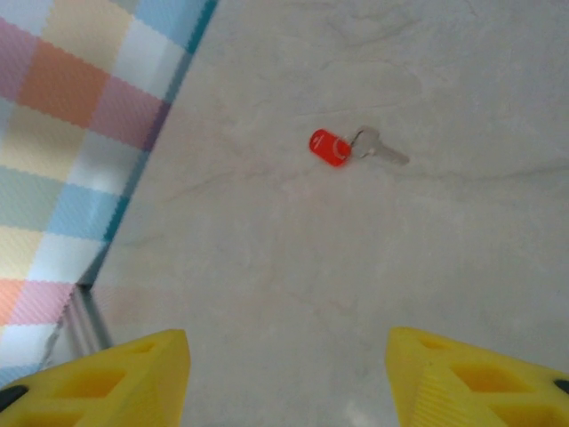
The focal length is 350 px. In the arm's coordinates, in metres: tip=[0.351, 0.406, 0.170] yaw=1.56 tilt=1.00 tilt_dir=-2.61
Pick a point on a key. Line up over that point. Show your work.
Key: at (371, 142)
Where the gripper would land: (450, 341)
Gap right in the image ~ -0.034 m
Gap up in the image ~ 0.145 m
Image right, in the arm's axes = (cos(yaw), sin(yaw)) = (cos(1.56), sin(1.56)) = (0.011, 1.000)
Image up, in the arm's axes = (-sin(yaw), cos(yaw)) = (-1.000, 0.011)
Move = gap right * image right + gap up * image up = -0.034 * (0.011, 1.000) + 0.145 * (-1.000, 0.011) = (-0.145, -0.032) m
Target = tip + move = (0.351, 0.406) + (-0.145, -0.032) = (0.206, 0.374) m
Length of the move = sqrt((-0.145)**2 + (-0.032)**2) = 0.148 m
Lined up before moving (within 0.02 m)? 0.148 >= 0.02, so no
